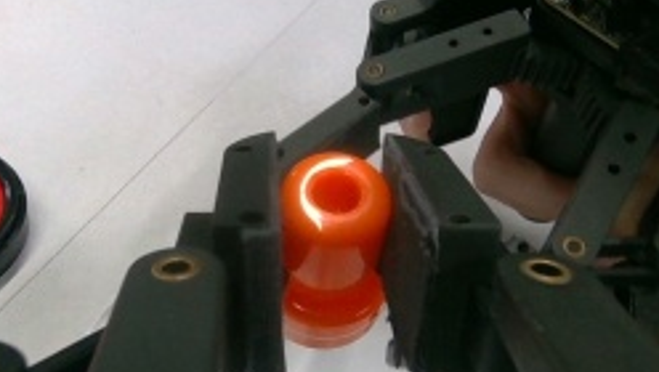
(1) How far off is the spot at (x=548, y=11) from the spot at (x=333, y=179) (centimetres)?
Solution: 10.0 centimetres
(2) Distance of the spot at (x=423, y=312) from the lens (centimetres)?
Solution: 8.6 centimetres
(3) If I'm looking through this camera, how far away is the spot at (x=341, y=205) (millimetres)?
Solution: 103 millimetres
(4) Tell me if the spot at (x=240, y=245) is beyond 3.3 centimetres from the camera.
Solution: Yes
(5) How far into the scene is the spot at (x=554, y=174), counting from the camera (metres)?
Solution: 0.207 metres
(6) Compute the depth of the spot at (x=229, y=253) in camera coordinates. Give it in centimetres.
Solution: 8.1 centimetres
